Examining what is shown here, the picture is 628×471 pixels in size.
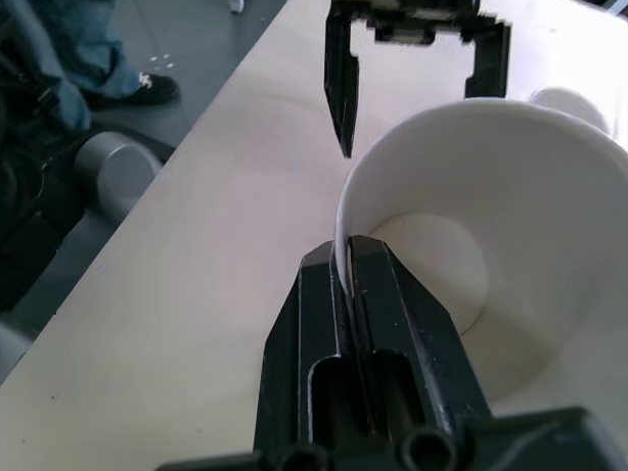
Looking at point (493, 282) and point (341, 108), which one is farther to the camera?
point (341, 108)

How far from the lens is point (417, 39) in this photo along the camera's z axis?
0.737 ft

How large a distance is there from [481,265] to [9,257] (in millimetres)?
417

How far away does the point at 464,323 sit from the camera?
0.446 feet

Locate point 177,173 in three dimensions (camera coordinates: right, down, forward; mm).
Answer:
(-112, -51, 329)

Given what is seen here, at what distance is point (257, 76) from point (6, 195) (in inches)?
9.93

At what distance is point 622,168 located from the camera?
0.273 feet

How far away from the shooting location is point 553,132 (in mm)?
88

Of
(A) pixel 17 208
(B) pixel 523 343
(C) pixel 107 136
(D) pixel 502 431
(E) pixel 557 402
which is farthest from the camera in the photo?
(C) pixel 107 136

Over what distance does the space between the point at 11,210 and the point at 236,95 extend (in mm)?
229

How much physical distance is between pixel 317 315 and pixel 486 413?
0.095 feet

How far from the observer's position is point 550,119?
0.086 m

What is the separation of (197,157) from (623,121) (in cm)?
53.5

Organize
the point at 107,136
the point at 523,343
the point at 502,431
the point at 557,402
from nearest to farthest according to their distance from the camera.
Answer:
the point at 502,431 → the point at 557,402 → the point at 523,343 → the point at 107,136

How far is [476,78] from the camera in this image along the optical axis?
0.746 feet

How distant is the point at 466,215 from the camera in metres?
0.133

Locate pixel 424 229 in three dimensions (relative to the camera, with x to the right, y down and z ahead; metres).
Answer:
(0.038, -0.002, 0.140)

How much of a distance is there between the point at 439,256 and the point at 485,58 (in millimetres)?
144

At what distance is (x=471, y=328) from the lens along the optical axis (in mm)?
136

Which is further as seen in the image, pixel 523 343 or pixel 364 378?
pixel 523 343

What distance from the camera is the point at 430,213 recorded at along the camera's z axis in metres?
0.138

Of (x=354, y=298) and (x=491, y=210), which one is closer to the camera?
(x=354, y=298)

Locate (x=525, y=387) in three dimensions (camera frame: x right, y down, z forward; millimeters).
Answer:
(59, 42, 112)
